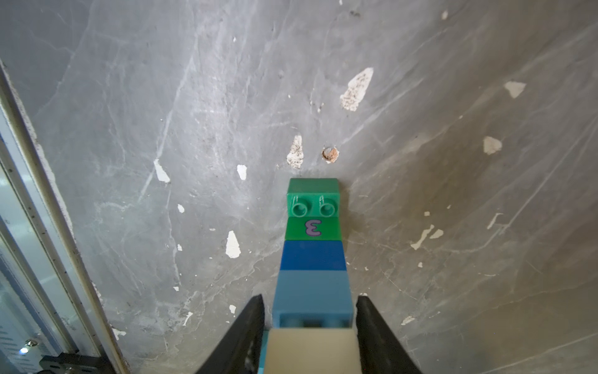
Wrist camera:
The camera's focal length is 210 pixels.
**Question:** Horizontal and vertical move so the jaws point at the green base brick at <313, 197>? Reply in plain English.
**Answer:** I'd say 0.1 inches to the right and 1.2 inches up.

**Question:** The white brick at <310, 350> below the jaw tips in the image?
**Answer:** Yep.

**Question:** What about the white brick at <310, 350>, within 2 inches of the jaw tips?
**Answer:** yep

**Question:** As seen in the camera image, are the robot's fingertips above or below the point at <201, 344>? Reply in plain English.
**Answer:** In the camera image, the robot's fingertips are above the point at <201, 344>.

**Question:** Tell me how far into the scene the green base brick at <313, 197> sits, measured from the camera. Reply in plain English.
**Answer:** Around 4.7 inches.

